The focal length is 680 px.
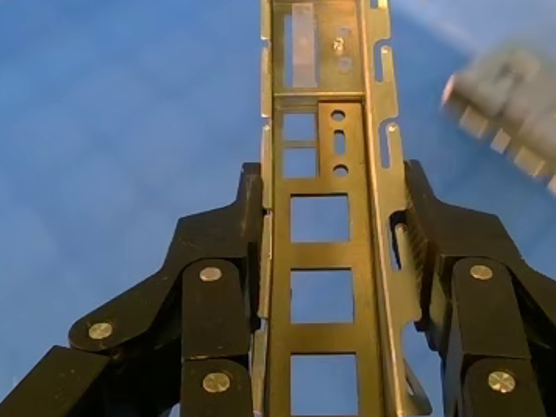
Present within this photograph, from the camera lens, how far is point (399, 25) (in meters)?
0.271

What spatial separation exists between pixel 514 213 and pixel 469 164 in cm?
2.3

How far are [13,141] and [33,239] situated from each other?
0.141 ft

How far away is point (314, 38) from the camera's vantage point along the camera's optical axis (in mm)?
186

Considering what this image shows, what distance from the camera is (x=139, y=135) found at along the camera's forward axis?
24.2cm

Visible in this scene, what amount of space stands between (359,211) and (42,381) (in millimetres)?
86

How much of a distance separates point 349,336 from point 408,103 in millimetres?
125

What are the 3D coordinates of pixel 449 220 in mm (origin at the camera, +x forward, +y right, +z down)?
(140, 35, 3)

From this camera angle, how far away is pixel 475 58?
0.259 m

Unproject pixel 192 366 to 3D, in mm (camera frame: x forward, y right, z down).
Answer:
(97, -12, 22)

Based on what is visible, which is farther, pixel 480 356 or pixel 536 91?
pixel 536 91

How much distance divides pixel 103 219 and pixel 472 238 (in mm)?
131

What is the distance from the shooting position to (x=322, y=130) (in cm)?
17.2

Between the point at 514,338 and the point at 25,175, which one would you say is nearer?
the point at 514,338

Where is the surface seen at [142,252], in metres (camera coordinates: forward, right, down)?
(0.216, -0.042, 0.014)

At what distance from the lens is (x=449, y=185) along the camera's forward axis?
0.748 ft

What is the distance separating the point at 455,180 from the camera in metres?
0.229

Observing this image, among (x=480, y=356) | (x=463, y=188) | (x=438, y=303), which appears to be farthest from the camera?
(x=463, y=188)

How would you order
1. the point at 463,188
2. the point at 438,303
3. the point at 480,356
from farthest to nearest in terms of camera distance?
the point at 463,188, the point at 438,303, the point at 480,356

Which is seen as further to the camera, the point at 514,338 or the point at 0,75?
the point at 0,75

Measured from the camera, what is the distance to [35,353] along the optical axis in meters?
0.198

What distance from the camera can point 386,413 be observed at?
0.457 feet

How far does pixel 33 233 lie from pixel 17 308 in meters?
0.026
